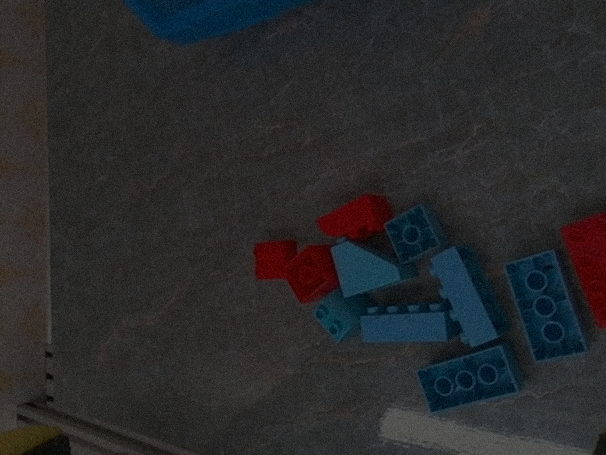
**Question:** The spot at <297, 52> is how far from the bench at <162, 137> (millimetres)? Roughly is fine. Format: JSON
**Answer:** {"estimate_mm": 179}

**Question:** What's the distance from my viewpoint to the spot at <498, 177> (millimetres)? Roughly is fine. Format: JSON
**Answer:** {"estimate_mm": 346}

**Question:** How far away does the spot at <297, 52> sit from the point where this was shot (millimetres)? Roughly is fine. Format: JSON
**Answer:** {"estimate_mm": 445}

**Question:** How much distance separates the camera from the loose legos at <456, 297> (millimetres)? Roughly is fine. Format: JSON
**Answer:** {"estimate_mm": 330}

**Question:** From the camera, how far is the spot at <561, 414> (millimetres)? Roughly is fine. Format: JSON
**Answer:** {"estimate_mm": 320}

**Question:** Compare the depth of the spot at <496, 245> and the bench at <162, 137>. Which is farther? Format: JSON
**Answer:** {"estimate": "bench at <162, 137>"}

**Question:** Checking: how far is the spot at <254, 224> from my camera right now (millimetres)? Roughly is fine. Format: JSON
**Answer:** {"estimate_mm": 471}

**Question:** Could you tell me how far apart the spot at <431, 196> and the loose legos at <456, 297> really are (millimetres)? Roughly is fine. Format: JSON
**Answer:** {"estimate_mm": 81}

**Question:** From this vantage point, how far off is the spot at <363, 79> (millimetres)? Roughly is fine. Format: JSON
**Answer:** {"estimate_mm": 408}

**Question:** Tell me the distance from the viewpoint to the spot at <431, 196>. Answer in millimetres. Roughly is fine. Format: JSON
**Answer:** {"estimate_mm": 374}

